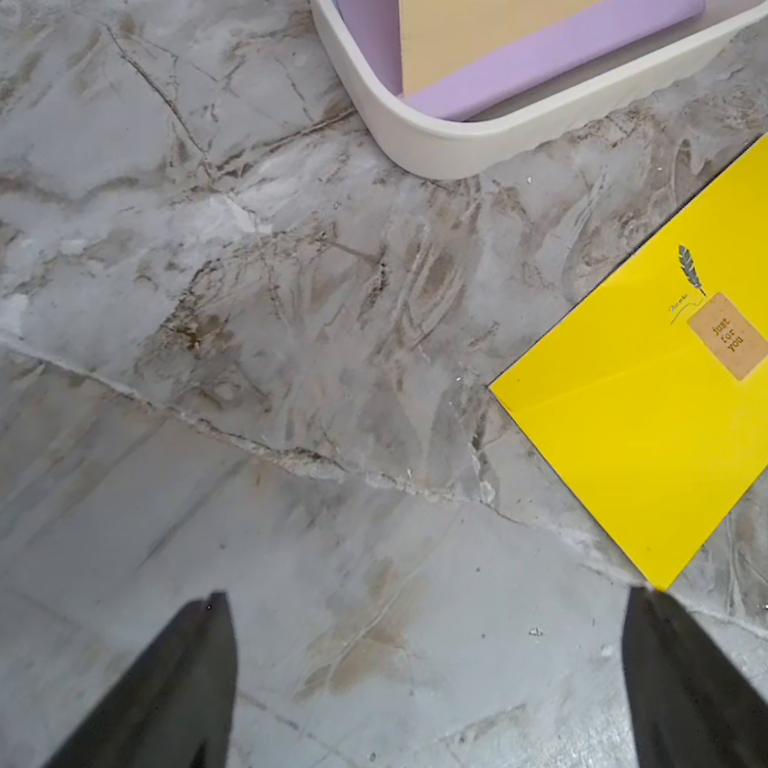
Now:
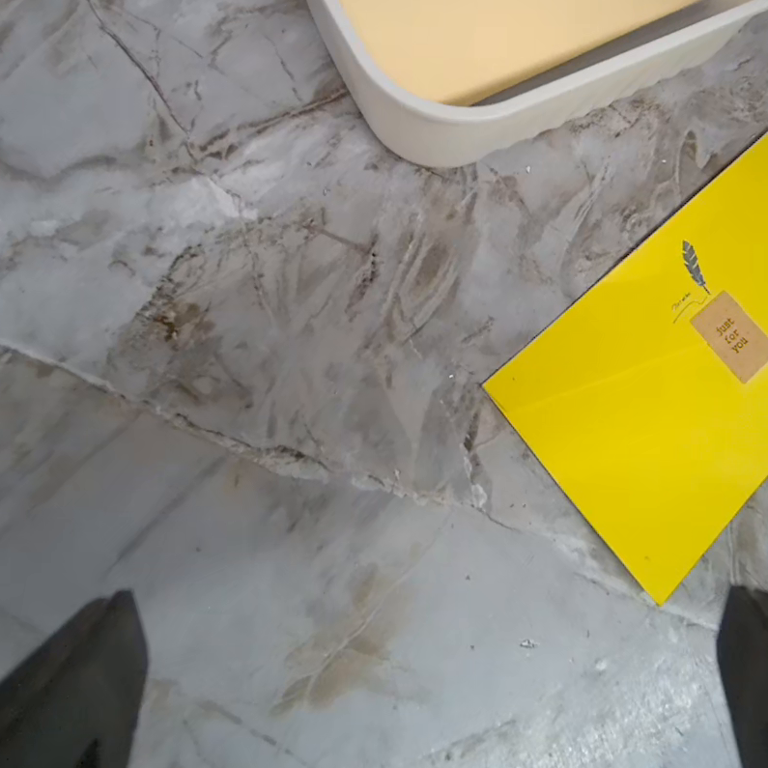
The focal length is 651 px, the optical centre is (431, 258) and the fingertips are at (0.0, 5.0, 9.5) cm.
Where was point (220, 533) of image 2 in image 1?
[243, 531]
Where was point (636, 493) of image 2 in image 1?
[638, 487]
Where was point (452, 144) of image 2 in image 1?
[456, 157]
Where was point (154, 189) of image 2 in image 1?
[174, 208]
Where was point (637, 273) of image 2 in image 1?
[635, 277]
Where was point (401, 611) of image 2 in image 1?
[415, 601]
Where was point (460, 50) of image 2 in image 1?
[460, 67]
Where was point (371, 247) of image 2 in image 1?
[380, 258]
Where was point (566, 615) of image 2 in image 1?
[572, 605]
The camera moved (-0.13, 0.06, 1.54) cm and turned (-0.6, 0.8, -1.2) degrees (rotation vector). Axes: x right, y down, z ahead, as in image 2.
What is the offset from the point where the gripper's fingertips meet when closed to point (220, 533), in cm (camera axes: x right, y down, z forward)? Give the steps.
Same point in image 1: (243, 531)
Lens distortion: small, but non-square pixels can throw off triangulation
Depth by eye ≈ 25.5 cm
Right of the camera ≈ -8.3 cm
Down from the camera ≈ 10.1 cm
Offset = (right, down, depth) - fingertips = (-8.3, 10.1, 25.5) - (0.0, 5.0, 9.5) = (-8.3, 5.1, 16.0) cm
If I closed now, would that point be between the fingertips? no
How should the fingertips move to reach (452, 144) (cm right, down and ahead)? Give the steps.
Same point in image 1: (456, 157)
Lens distortion: small
Corrected for the turn = (456, 157) rotated by (0.6, -0.8, 1.2) degrees = (449, 151)
Disparity in y = 151 - 144 = 7 px, too small to triangulate
Depth by eye ≈ 28.7 cm
Right of the camera ≈ 0.9 cm
Down from the camera ≈ -4.7 cm
Offset = (right, down, depth) - fingertips = (0.9, -4.7, 28.7) - (0.0, 5.0, 9.5) = (0.9, -9.7, 19.2) cm
If I closed now, would that point be between the fingertips? no
